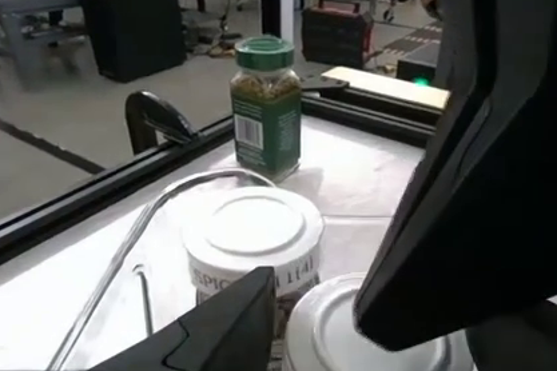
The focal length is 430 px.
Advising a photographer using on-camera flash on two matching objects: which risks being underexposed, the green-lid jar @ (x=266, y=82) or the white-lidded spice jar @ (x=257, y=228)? The green-lid jar.
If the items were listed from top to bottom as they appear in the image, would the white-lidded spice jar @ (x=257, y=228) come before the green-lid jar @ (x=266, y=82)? No.
